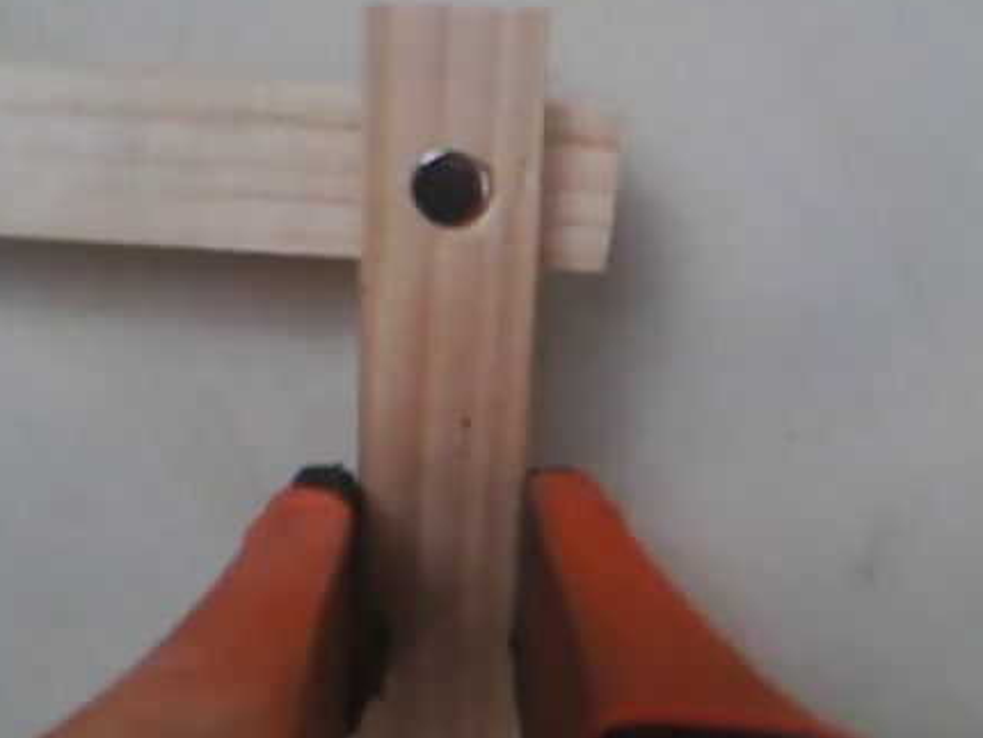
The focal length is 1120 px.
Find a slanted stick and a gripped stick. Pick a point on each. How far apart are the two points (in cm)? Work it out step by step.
Slanted stick: at (21, 165), depth ≈ 11.3 cm
Gripped stick: at (453, 346), depth ≈ 10.6 cm
Offset across the image ≈ 4.6 cm
Depth offset = 11.3 - 10.6 = 0.7 cm
Distance = sqrt(offset across the image^2 + depth offset^2) = sqrt(4.6^2 + 0.7^2) = 4.7 cm
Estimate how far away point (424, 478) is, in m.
0.11
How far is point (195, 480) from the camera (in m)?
0.14
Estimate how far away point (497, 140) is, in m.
0.10
